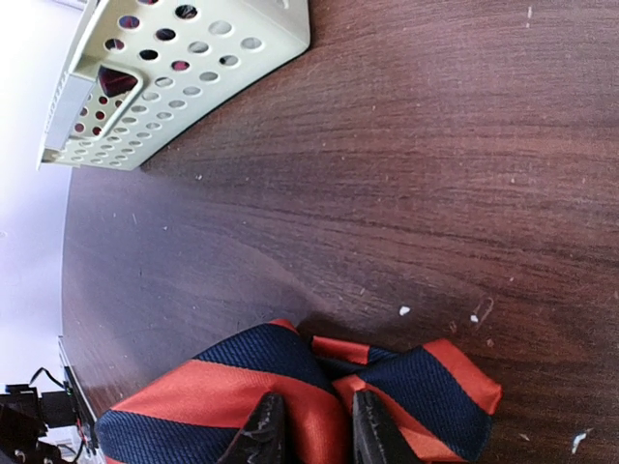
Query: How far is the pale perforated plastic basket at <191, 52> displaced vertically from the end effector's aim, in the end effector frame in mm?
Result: 108 up
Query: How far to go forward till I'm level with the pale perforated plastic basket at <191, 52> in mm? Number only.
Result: 70
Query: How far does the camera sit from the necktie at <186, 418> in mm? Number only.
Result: 81
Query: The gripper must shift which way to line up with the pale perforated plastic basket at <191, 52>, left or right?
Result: left
